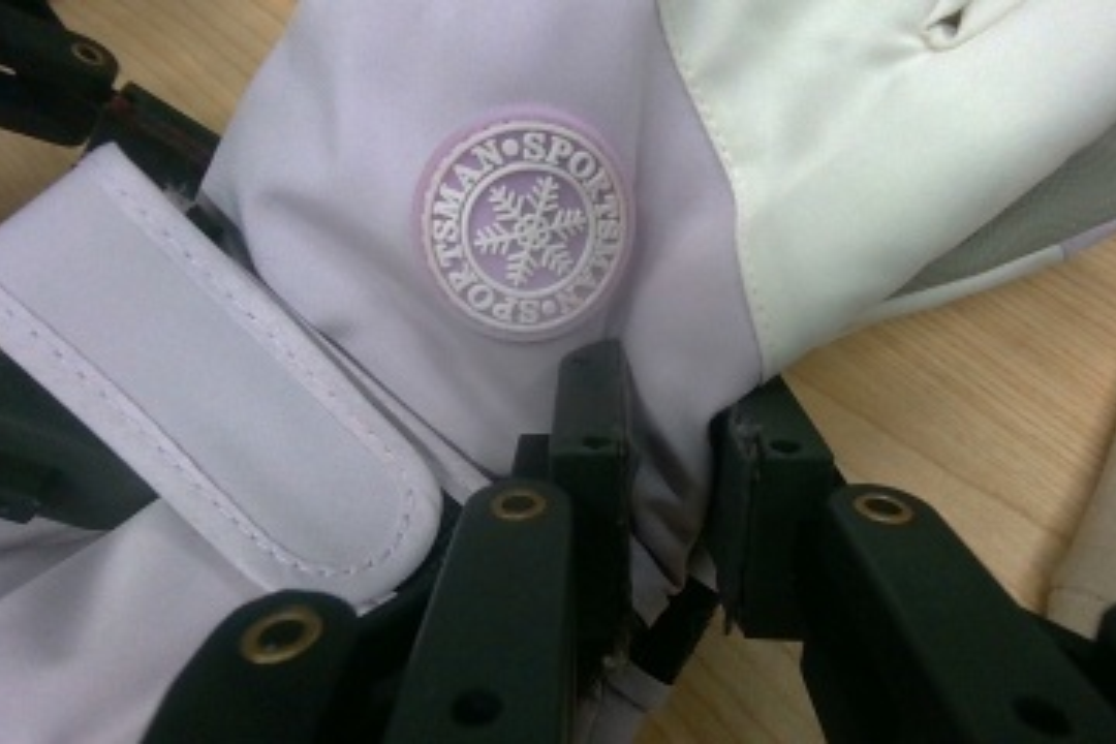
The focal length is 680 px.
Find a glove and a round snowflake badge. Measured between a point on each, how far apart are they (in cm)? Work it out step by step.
Glove: at (519, 181), depth: about 7.8 cm
Round snowflake badge: at (525, 224), depth: about 7.9 cm
Difference in the image plane: about 0.5 cm
Depth difference = 7.9 - 7.8 = 0.1 cm
Total distance = sqrt(difference in the image plane^2 + depth difference^2) = sqrt(0.5^2 + 0.1^2) = 0.5 cm
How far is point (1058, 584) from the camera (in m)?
0.12
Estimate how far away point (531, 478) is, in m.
0.08
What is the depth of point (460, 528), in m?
0.06
